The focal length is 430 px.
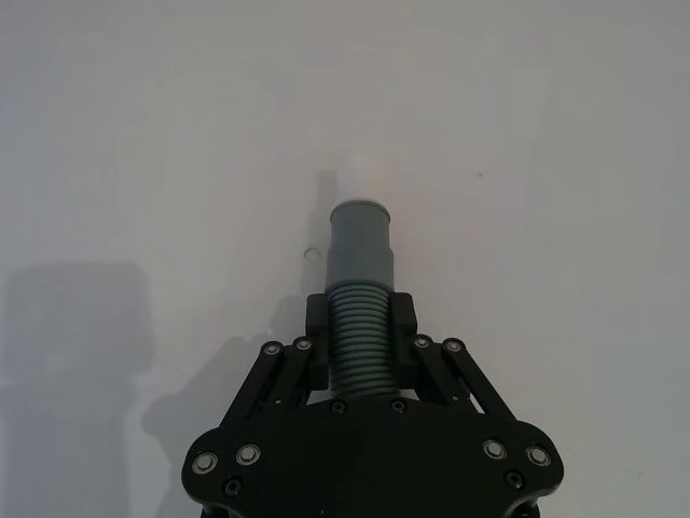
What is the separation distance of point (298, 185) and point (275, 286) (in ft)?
0.188

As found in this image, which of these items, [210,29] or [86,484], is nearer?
[86,484]

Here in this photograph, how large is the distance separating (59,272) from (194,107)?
112mm

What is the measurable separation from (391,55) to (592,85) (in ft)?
0.439

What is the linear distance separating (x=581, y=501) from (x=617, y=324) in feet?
0.267

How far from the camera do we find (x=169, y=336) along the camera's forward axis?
17.4cm

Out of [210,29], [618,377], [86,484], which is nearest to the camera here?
[86,484]

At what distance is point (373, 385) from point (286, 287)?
64mm

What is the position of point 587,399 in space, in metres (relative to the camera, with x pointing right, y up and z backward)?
(0.104, -0.060, -0.180)

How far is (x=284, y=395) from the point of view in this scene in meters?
0.127

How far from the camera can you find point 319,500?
0.291 ft

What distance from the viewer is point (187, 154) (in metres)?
0.218

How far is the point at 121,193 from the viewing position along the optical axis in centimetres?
20.2

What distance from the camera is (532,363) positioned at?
0.608 ft

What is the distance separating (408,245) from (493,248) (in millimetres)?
43

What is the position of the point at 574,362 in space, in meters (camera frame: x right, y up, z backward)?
(0.102, -0.045, -0.187)

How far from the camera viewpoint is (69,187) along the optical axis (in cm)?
20.1

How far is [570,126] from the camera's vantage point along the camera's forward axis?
25.5cm

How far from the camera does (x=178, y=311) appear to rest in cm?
17.9

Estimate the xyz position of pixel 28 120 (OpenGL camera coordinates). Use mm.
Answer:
(-163, 72, -217)

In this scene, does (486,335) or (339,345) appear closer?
(339,345)

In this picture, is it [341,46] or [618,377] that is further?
[341,46]

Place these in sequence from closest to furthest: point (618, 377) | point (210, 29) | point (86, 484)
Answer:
1. point (86, 484)
2. point (618, 377)
3. point (210, 29)
